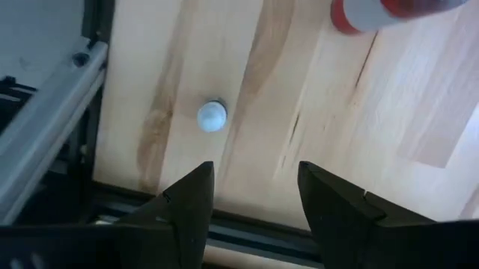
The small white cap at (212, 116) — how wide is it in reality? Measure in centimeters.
Around 1.9 centimeters, I'd say.

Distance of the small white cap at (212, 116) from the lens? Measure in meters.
Approximately 0.152 meters.

